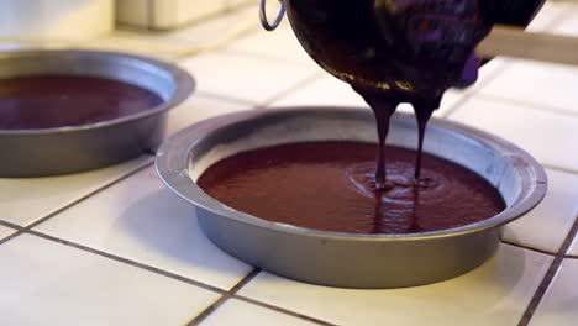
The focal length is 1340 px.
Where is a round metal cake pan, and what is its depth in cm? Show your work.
Position in the image: (334, 245)
Endpoints: (159, 174), (526, 211)
Span in the image = √((526 - 159)² + (211 - 174)²) = 369 px
Real span ≈ 24.0 cm
Distance = focal length · real span / span in the image = 1340 · 24.0 / 369 = 87.2 cm
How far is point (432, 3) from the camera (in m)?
0.812
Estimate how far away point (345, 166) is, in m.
0.998
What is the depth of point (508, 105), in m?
1.240
